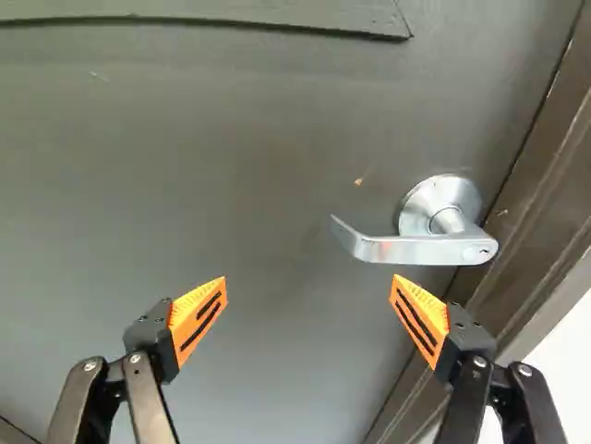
the surface at column 236, row 116 depth estimate (cm):
18.8
the surface at column 469, row 406–the surface at column 507, row 178 distance (cm):
23.9
camera-to-surface at column 225, row 47 distance (cm):
16.5
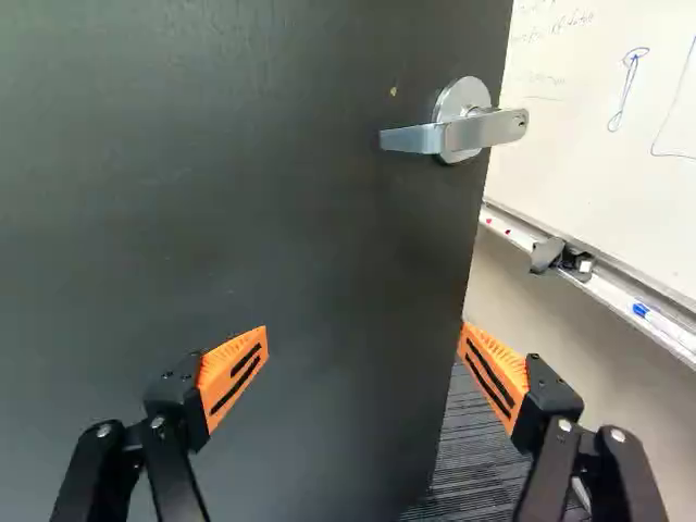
the surface at column 381, row 206 depth estimate (cm):
28.7
the surface at column 561, row 20–the surface at column 406, row 287 distance (cm):
79.7
camera-to-surface at column 406, row 287 distance (cm):
36.3
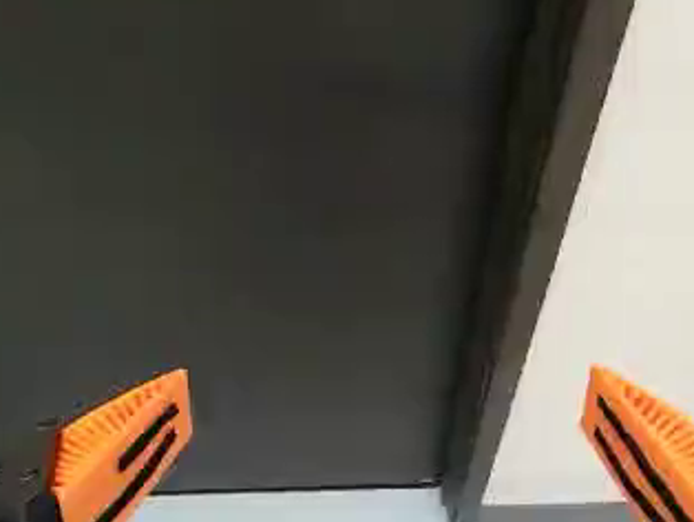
the surface at column 191, row 520 depth estimate (cm):
92.5
the surface at column 268, row 164–the surface at column 394, row 105 distance (cm):
14.4
camera-to-surface at column 268, row 164 distance (cm):
55.2
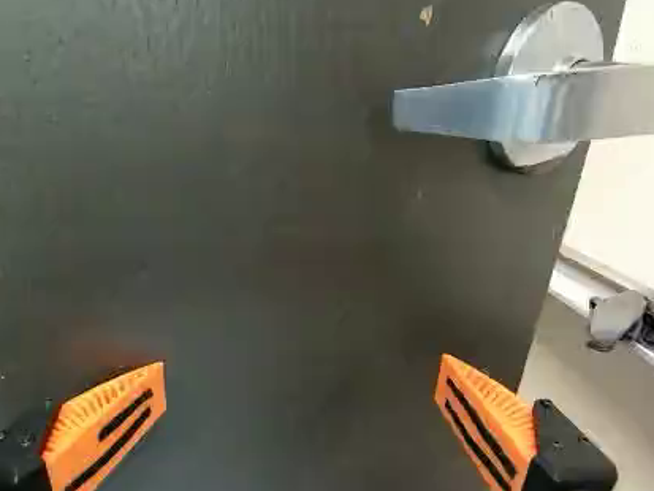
the surface at column 498, row 34 depth estimate (cm):
17.3
the surface at column 555, row 418–the surface at column 642, row 412 distance (cm):
81.8
camera-to-surface at column 95, row 279 distance (cm):
14.1
